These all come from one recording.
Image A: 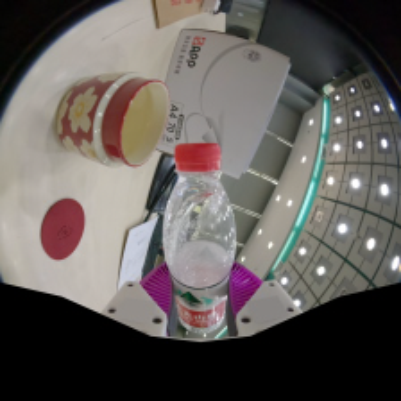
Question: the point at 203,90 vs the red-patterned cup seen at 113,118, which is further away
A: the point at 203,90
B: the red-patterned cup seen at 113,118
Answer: A

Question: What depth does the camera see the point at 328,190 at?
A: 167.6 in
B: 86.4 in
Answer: B

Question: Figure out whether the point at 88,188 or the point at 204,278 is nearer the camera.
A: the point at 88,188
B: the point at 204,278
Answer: B

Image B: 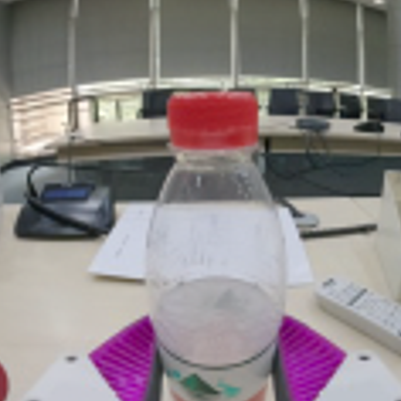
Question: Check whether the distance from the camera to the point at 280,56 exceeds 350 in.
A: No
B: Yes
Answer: A

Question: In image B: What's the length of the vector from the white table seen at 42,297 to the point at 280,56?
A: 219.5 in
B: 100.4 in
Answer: A

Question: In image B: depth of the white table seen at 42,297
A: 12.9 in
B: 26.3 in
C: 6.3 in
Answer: A

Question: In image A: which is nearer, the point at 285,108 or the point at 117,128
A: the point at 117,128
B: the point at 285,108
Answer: A

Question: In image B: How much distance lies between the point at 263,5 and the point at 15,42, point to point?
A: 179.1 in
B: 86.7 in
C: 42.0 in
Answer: A

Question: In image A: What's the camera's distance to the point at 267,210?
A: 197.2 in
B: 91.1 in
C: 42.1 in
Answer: A

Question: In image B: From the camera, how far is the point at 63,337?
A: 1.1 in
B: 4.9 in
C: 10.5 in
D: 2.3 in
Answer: C

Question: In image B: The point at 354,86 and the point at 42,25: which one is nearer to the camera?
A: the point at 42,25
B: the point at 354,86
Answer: A

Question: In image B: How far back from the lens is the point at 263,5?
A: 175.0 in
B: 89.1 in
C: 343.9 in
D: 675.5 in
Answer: A

